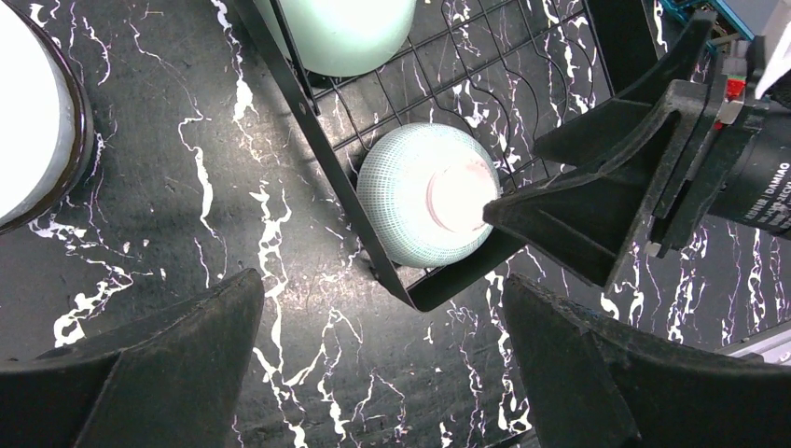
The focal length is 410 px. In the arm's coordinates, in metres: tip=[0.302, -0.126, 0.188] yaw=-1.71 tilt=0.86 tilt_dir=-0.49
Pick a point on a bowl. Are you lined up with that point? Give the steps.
Bowl: at (426, 181)
Spot straight below the gripper: (300, 232)
Error right in the image ~ 0.065 m
Error up in the image ~ 0.037 m
Image right, in the arm's axes = (cos(yaw), sin(yaw)) = (cos(-1.71), sin(-1.71)) = (-0.139, -0.990)
Image up, in the arm's axes = (-sin(yaw), cos(yaw)) = (0.990, -0.139)
Move = error right * image right + error up * image up = 0.065 * (-0.139, -0.990) + 0.037 * (0.990, -0.139) = (0.028, -0.069) m
New position = tip + move = (0.302, -0.126) + (0.028, -0.069) = (0.330, -0.195) m
Distance to move = sqrt(0.028**2 + (-0.069)**2) = 0.074 m
Lined up (within 0.02 m)? 0.074 >= 0.02, so no
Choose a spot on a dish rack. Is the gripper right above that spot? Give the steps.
Dish rack: at (476, 49)
Spot straight below the gripper: (300, 232)
Error right in the image ~ 0.151 m
Error up in the image ~ 0.154 m
Image right, in the arm's axes = (cos(yaw), sin(yaw)) = (cos(-1.71), sin(-1.71)) = (-0.139, -0.990)
Image up, in the arm's axes = (-sin(yaw), cos(yaw)) = (0.990, -0.139)
Move = error right * image right + error up * image up = 0.151 * (-0.139, -0.990) + 0.154 * (0.990, -0.139) = (0.131, -0.171) m
New position = tip + move = (0.302, -0.126) + (0.131, -0.171) = (0.433, -0.297) m
Distance to move = sqrt(0.131**2 + (-0.171)**2) = 0.215 m
Lined up (within 0.02 m)? 0.215 >= 0.02, so no
